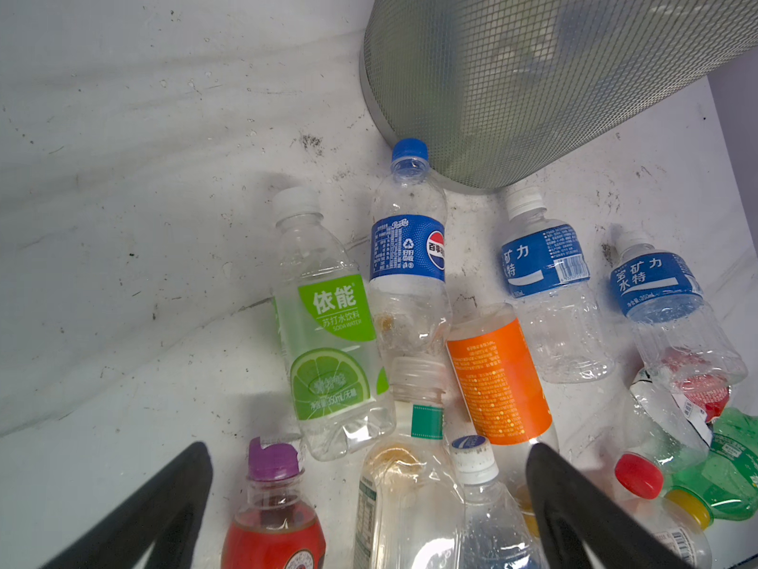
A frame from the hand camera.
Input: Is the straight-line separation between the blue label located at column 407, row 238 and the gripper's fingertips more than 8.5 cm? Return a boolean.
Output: true
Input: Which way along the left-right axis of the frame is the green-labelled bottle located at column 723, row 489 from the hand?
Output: right
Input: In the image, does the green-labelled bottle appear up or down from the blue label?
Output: down
